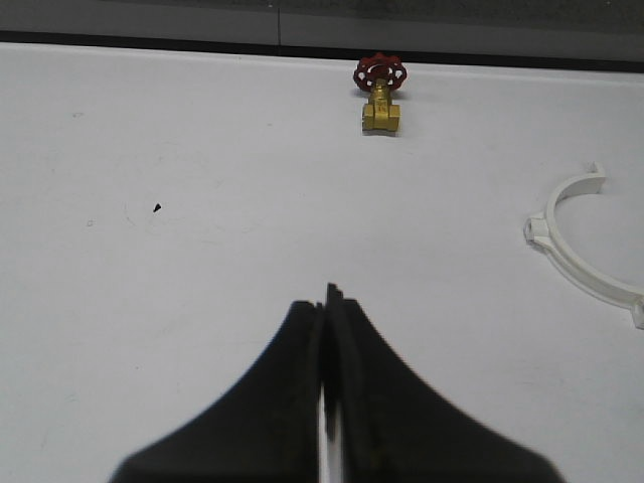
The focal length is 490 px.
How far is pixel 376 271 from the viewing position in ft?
1.227

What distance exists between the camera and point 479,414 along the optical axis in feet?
1.012

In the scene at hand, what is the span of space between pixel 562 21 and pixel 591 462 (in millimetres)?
419

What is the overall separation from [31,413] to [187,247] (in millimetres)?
145

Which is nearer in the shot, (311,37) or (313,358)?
(313,358)

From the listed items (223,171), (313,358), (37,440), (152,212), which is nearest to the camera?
(313,358)

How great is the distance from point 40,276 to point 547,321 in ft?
1.198

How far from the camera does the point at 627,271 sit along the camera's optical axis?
38.0 cm

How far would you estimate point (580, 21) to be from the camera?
0.510 meters

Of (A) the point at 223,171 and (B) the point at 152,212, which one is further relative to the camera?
(A) the point at 223,171

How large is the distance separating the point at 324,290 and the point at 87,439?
0.174 m

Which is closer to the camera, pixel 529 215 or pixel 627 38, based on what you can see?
pixel 529 215

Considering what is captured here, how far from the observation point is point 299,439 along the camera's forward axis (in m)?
0.064

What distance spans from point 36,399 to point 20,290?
87 mm

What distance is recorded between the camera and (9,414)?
29.9cm

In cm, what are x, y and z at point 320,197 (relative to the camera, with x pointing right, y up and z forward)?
(-0.2, 1.8, 42.0)

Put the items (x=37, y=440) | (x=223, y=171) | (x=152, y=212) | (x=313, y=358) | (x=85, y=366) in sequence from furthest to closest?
(x=223, y=171) > (x=152, y=212) > (x=85, y=366) > (x=37, y=440) > (x=313, y=358)

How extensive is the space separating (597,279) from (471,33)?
0.981ft

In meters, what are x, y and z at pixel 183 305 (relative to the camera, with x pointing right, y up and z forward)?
(-0.099, -0.061, 0.350)

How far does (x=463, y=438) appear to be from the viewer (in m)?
0.065

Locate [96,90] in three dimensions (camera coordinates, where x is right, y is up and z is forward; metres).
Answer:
(-0.230, 0.131, 0.504)

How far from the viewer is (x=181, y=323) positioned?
0.341m

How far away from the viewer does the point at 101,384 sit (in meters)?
0.313
